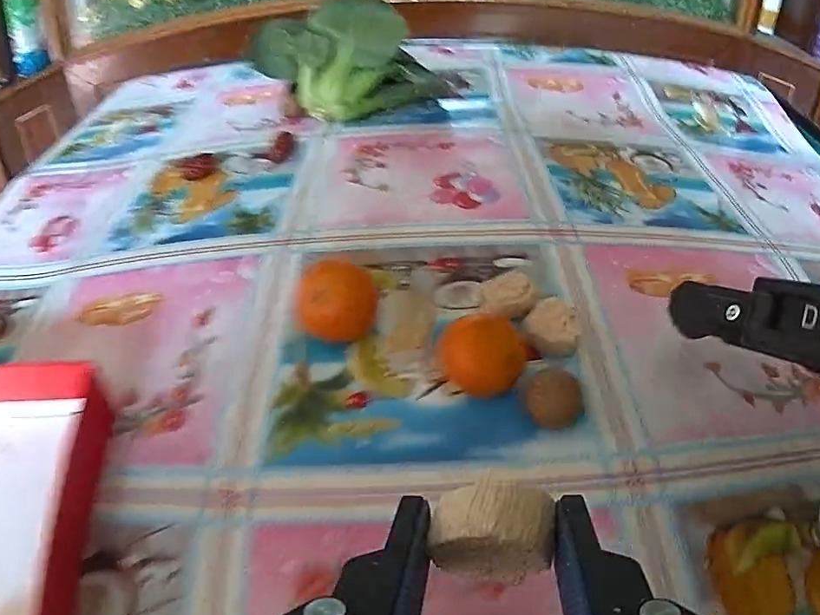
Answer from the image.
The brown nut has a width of 2 cm.
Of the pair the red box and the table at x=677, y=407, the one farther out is the table.
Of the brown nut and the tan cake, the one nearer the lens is the tan cake.
